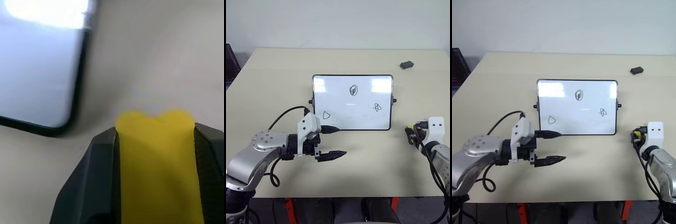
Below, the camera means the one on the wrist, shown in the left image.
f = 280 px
Q1. So how far away from us is the surface at (88, 37) in this picture?
A1. The surface at (88, 37) appears at a camera distance of 127 millimeters.

Q2. What is the distance between the surface at (43, 133) and the eraser @ (159, 189), measured point to point?
A2. The vector from the surface at (43, 133) to the eraser @ (159, 189) has a length of 69 millimeters.

Q3. please estimate depth for the surface at (43, 133)
A3. The depth of the surface at (43, 133) is 137 millimeters.

Q4. Need depth of the eraser @ (159, 189) from the camera.
A4. The photo places the eraser @ (159, 189) at a depth of 90 millimeters.

Q5. What's the spatial distance between the surface at (162, 203) and the surface at (165, 154)?
A5. The vector from the surface at (162, 203) to the surface at (165, 154) has a length of 16 millimeters.

Q6. checking depth order, the surface at (103, 190) or the surface at (162, 203) nearer the camera?
A6. Out of the surface at (103, 190) and the surface at (162, 203), closest to the camera is the surface at (103, 190).

Q7. How far apart, point to point, are the surface at (88, 37) and the surface at (134, 154)?
A7. The straight-line distance between the surface at (88, 37) and the surface at (134, 154) is 61 millimeters.

Q8. i need the depth for the surface at (202, 183)
A8. Looking through the camera, the surface at (202, 183) is about 82 millimeters away.

